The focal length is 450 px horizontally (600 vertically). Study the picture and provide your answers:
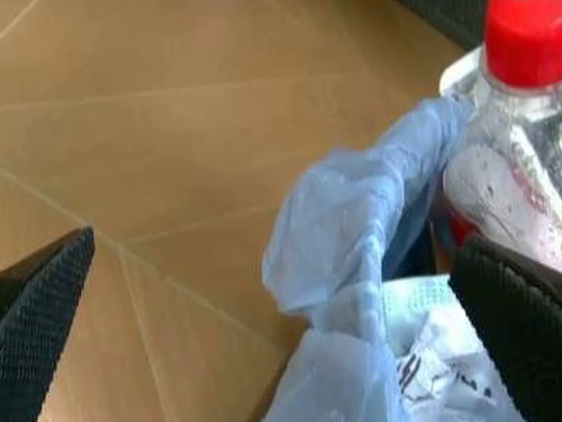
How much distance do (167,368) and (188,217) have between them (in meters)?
0.12

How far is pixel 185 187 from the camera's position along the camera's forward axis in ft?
1.49

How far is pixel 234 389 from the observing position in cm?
37.9

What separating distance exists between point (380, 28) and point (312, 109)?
0.760 feet

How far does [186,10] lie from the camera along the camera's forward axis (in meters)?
0.58

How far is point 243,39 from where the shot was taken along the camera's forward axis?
1.963 ft

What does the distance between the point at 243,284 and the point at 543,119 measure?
0.31 metres

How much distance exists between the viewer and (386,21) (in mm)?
763

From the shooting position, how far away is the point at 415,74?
722 mm

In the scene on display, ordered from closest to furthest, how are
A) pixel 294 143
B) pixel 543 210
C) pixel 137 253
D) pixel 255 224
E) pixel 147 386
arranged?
pixel 543 210 < pixel 147 386 < pixel 137 253 < pixel 255 224 < pixel 294 143

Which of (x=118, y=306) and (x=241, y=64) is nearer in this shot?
(x=118, y=306)

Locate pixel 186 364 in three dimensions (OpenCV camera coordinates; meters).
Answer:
(-0.080, 0.097, 0.371)

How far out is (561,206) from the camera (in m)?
0.17

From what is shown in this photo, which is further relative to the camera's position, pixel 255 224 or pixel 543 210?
pixel 255 224

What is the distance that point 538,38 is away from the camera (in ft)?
0.46

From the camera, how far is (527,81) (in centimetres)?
14.9

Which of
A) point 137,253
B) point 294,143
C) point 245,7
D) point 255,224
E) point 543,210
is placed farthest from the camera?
point 245,7

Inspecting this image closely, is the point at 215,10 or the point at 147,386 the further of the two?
the point at 215,10

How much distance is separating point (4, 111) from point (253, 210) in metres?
0.25

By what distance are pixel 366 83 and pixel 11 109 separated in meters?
0.46

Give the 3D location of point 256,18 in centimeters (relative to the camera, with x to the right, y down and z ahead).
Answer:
(-3.5, -19.7, 62.8)

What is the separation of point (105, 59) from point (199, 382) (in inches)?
11.44

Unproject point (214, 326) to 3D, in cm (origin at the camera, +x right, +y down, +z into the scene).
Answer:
(-6.0, 7.7, 39.7)
